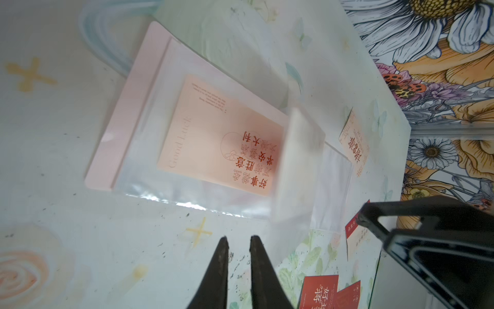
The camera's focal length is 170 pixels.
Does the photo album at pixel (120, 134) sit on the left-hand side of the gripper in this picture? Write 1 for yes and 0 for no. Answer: 1
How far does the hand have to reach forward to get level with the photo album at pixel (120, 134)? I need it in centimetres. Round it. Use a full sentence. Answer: The forward distance from the fingertips along the gripper's pointing direction to the photo album at pixel (120, 134) is 8 centimetres.
